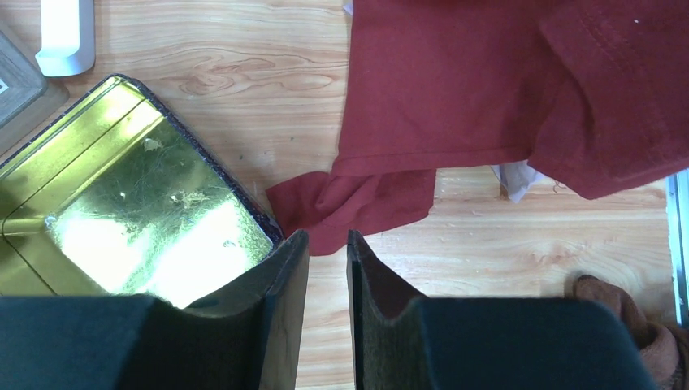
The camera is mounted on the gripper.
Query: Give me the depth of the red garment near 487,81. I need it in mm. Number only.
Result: 219
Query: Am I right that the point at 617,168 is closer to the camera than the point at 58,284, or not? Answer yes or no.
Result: yes
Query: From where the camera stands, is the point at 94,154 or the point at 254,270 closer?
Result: point at 254,270
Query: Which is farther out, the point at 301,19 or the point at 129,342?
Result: point at 301,19
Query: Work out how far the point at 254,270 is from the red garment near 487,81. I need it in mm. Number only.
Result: 191
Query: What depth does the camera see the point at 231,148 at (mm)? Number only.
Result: 297
